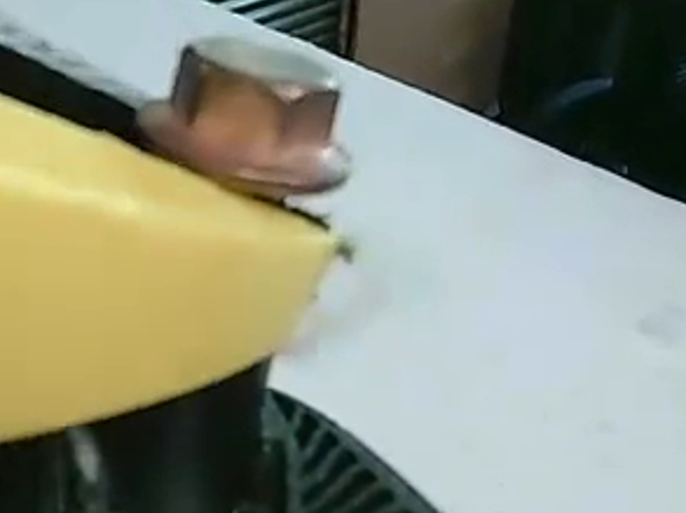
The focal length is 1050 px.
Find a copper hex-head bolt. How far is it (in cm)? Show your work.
Pixel: (249, 115)
Opposite edges: (172, 89), (336, 143)
Apparent span = sqrt((336 - 172)^2 + (143 - 89)^2) = 173 px
Physical span: about 1.6 cm
Distance = focal length * physical span / apparent span = 1050 * 1.6 / 173 = 9.7 cm
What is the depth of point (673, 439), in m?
0.33
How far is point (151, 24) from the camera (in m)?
0.55
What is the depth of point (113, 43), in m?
0.52
